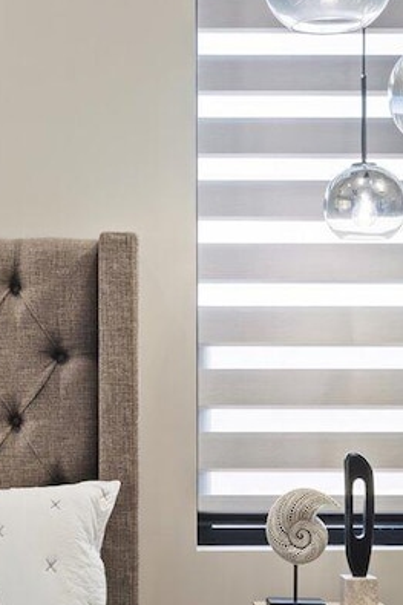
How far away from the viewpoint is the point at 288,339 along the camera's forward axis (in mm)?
2804

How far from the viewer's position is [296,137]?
9.37 ft

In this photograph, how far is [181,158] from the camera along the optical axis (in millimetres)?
2745

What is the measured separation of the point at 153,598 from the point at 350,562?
471 millimetres

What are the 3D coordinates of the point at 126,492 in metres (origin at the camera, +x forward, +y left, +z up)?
(2.49, 0.16, -0.40)

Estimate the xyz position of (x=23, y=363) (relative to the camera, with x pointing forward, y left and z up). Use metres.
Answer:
(2.55, 0.39, -0.13)

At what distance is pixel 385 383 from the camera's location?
2811 millimetres

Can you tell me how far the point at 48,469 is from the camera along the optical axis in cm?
253

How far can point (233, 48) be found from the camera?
113 inches

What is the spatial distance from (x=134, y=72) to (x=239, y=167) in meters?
0.33

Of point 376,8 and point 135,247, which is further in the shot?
point 135,247

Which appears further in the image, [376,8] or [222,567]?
[222,567]

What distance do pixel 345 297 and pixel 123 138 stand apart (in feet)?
2.10

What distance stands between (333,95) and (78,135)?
0.62 m

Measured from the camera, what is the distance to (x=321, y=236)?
2.83 m

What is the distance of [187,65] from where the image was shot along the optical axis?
2756 mm

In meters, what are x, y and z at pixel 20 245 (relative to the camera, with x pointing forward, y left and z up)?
(2.60, 0.40, 0.13)

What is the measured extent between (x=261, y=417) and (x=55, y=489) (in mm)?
594

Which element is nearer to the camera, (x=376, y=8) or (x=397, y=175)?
(x=376, y=8)

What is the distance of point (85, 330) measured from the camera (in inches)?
102

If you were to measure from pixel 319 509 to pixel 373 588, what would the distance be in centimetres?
20
